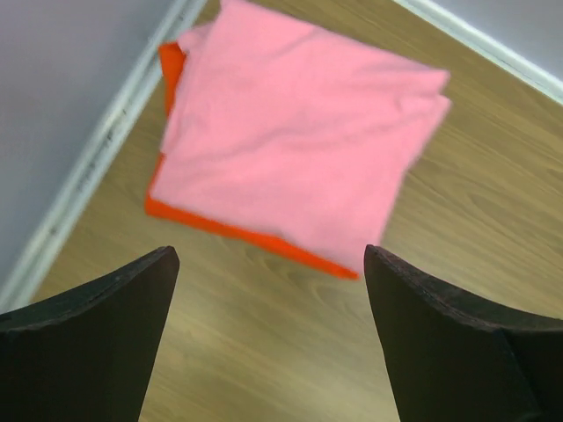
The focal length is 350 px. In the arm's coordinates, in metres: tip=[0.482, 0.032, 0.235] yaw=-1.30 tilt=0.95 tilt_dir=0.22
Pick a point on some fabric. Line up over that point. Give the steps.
Fabric: pixel (300, 123)
Where the gripper would land: (265, 244)
Gap right in the image ≈ 0.035 m
Gap up in the image ≈ 0.118 m
Image right, in the arm's axes = (cos(yaw), sin(yaw)) = (cos(-1.30), sin(-1.30)) = (0.267, -0.964)
Image up, in the arm's axes = (-sin(yaw), cos(yaw)) = (0.964, 0.267)
Move = gap right × image right + gap up × image up = 0.035 × (0.267, -0.964) + 0.118 × (0.964, 0.267) = (0.123, -0.002) m
New position = tip + move = (0.482, 0.032) + (0.123, -0.002) = (0.605, 0.030) m
Length of the move = √(0.123² + (-0.002)²) = 0.123 m
Lined up before the move (within 0.02 m)? 0.123 ≥ 0.02, so no
